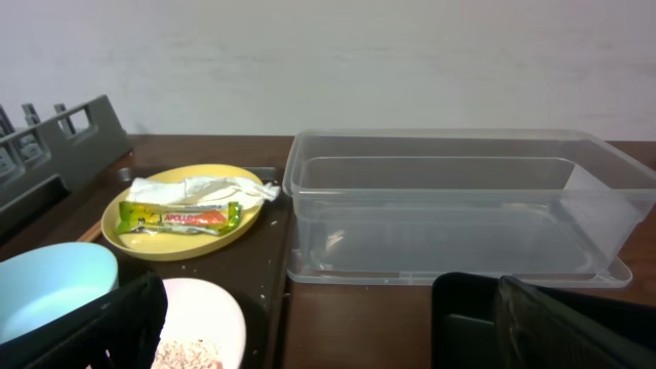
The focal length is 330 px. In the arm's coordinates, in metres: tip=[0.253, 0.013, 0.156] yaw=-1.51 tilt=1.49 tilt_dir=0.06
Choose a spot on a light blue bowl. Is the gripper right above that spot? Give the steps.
Light blue bowl: at (63, 275)
Where the gripper would land: below the image
Gap right in the image ~ -0.243 m
Gap up in the image ~ 0.151 m
Image right, in the arm's axes = (cos(yaw), sin(yaw)) = (cos(-1.51), sin(-1.51)) = (0.061, -0.998)
Image up, in the arm's axes = (-sin(yaw), cos(yaw)) = (0.998, 0.061)
Move = gap right * image right + gap up * image up = -0.243 * (0.061, -0.998) + 0.151 * (0.998, 0.061) = (0.136, 0.252) m
New position = tip + move = (0.253, 0.013) + (0.136, 0.252) = (0.389, 0.265) m
Length of the move = sqrt(0.136**2 + 0.252**2) = 0.286 m
Lined up (within 0.02 m)? 0.286 >= 0.02, so no
